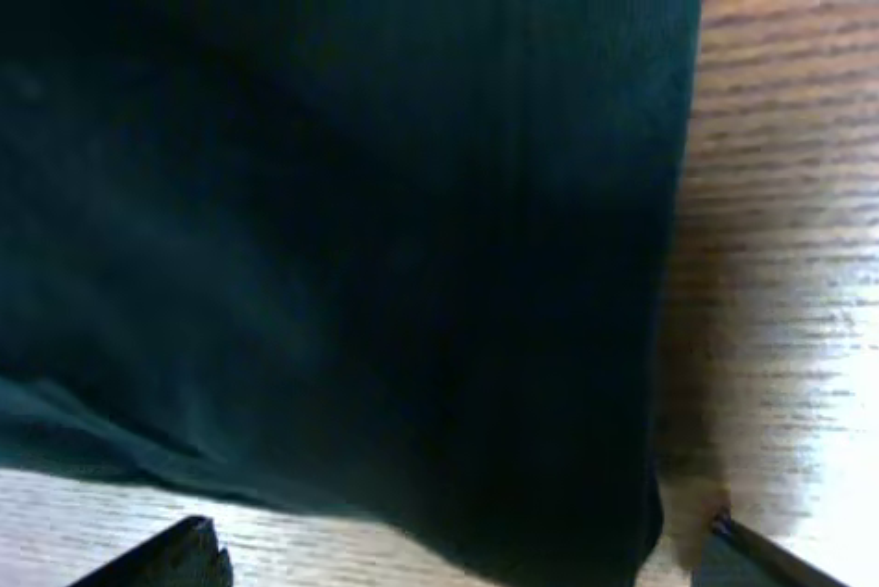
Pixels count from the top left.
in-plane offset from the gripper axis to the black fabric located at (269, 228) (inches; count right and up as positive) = (-1.2, 1.9)
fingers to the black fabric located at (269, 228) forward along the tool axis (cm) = 1.9
